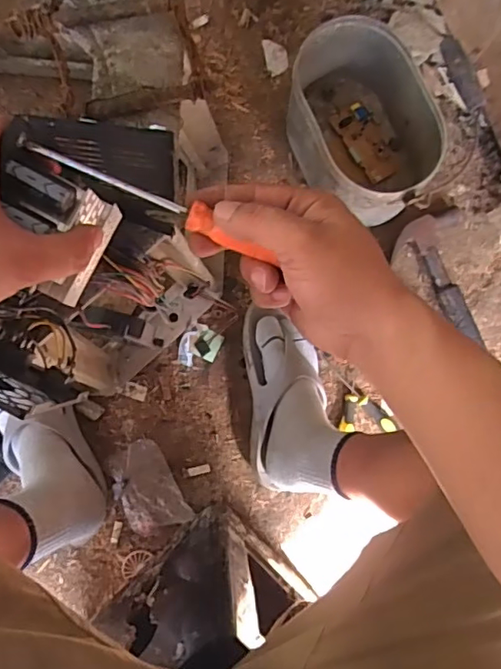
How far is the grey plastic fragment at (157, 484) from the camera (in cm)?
75.7
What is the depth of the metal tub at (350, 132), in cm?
74.0
